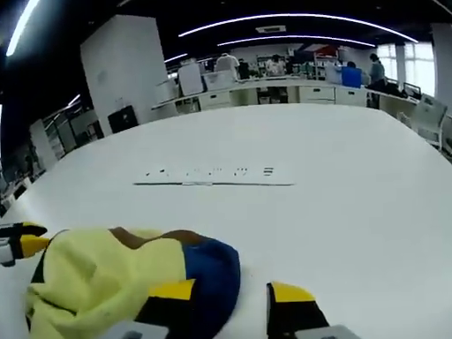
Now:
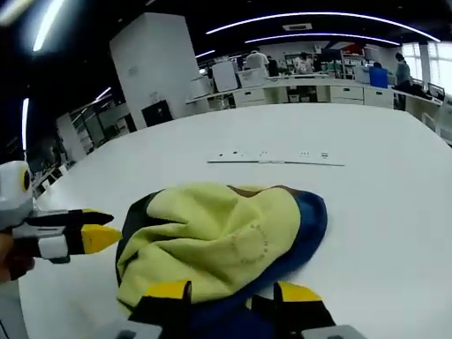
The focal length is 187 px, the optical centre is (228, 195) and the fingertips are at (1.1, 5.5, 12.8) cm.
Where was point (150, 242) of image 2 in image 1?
[38, 299]
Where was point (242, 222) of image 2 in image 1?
[102, 296]
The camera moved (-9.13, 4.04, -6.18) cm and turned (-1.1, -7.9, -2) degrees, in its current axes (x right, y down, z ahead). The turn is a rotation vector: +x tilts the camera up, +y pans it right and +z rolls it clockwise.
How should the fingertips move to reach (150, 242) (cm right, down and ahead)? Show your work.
In image 1: (38, 299)
Lens distortion: too large to triangulate
Depth ≈ 17.1 cm
Right of the camera ≈ -7.8 cm
Down from the camera ≈ 4.7 cm
Offset = (right, down, depth) − fingertips = (-7.8, 4.7, 17.1) − (1.1, 5.5, 12.8) = (-8.9, -0.8, 4.3) cm
Between the fingers? no
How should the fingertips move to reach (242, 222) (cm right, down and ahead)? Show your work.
In image 1: (102, 296)
Lens distortion: too large to triangulate
Depth ≈ 16.7 cm
Right of the camera = (x − centre x) × depth ÷ focal length = (242 − 228) × 16.7 ÷ 187 = 1.3 cm
Down from the camera = (y − centre y) × depth ÷ focal length = (222 − 195) × 16.7 ÷ 187 = 2.4 cm
Offset = (right, down, depth) − fingertips = (1.3, 2.4, 16.7) − (1.1, 5.5, 12.8) = (0.2, -3.1, 3.9) cm
Between the fingers? no
